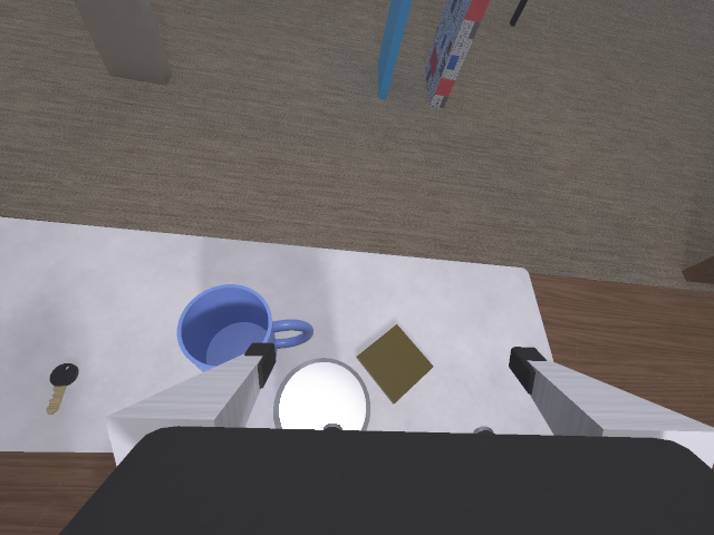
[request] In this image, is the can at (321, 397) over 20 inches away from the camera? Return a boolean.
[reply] false
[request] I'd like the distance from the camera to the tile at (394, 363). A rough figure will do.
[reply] 14 inches
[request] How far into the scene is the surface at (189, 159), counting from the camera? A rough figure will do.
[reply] 53 inches
